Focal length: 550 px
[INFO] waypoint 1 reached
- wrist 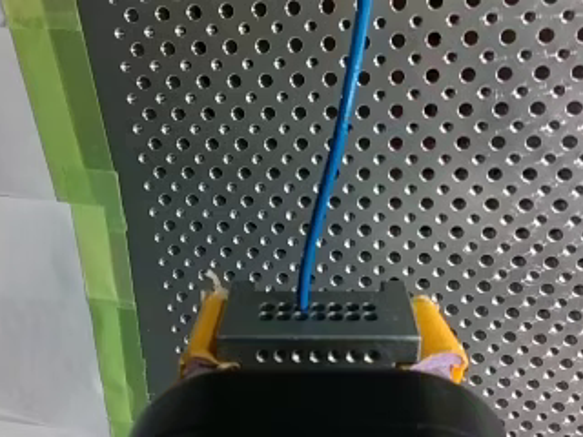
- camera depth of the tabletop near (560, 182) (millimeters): 331
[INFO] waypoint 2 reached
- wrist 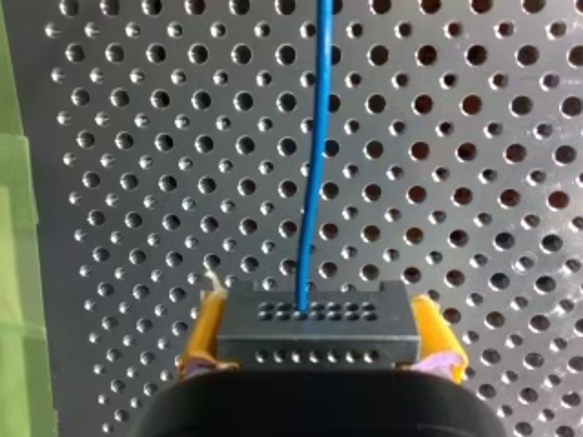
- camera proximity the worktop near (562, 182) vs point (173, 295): worktop near (562, 182)
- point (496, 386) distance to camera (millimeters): 270
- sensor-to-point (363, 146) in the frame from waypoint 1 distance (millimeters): 350
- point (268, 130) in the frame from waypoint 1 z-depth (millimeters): 354
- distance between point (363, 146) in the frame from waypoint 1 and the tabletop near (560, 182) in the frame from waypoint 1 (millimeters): 122
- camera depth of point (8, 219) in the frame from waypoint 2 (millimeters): 297
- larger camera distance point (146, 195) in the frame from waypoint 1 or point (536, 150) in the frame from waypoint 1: point (146, 195) in the frame from waypoint 1
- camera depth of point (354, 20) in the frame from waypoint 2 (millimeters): 233
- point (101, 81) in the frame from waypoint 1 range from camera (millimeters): 363
